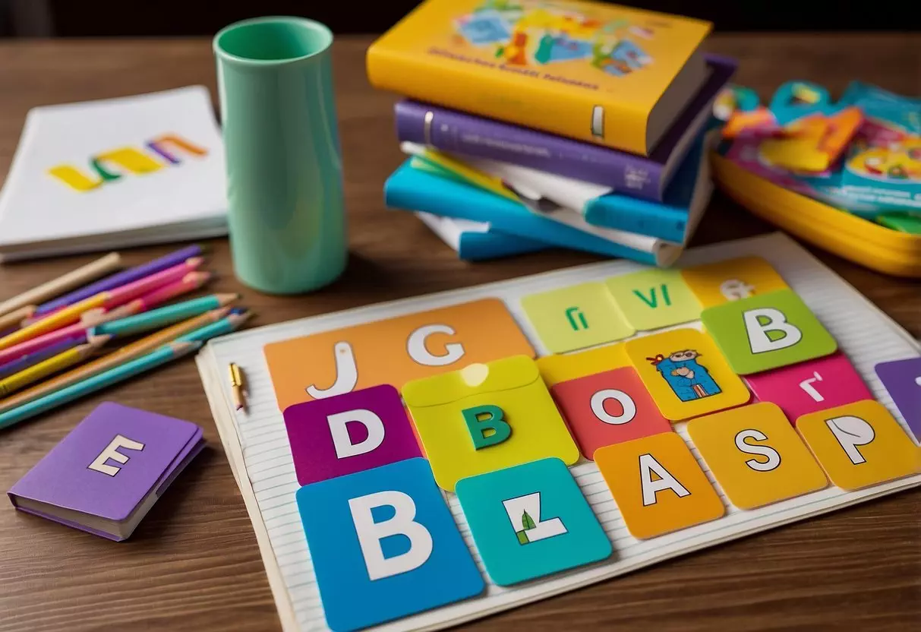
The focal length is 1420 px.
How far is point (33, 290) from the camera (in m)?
0.71
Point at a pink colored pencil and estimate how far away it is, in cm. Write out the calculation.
Position in the image: (137, 286)
Edge pixels: (22, 325), (203, 260)
Apparent size = √((203 − 22)² + (325 − 260)²) = 192 px
Actual size ≈ 9.5 cm
Depth = focal length × actual size ÷ apparent size = 1420 × 9.5 ÷ 192 = 70.3 cm
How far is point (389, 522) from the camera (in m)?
0.59
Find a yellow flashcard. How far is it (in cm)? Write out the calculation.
Position in the image: (487, 420)
Edge pixels: (414, 418), (565, 422)
Apparent size = √((565 − 414)² + (422 − 418)²) = 151 px
Actual size ≈ 6.8 cm
Depth = focal length × actual size ÷ apparent size = 1420 × 6.8 ÷ 151 = 63.9 cm
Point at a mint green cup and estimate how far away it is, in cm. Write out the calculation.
Position in the image: (280, 155)
Edge pixels: (269, 20), (294, 293)
Apparent size = √((294 − 269)² + (293 − 20)²) = 274 px
Actual size ≈ 13.2 cm
Depth = focal length × actual size ÷ apparent size = 1420 × 13.2 ÷ 274 = 68.4 cm
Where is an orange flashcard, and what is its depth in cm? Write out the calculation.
Position in the image: (392, 350)
Edge pixels: (271, 374), (518, 326)
Apparent size = √((518 − 271)² + (374 − 326)²) = 252 px
Actual size ≈ 12.0 cm
Depth = focal length × actual size ÷ apparent size = 1420 × 12.0 ÷ 252 = 67.6 cm
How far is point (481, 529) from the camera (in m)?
0.59
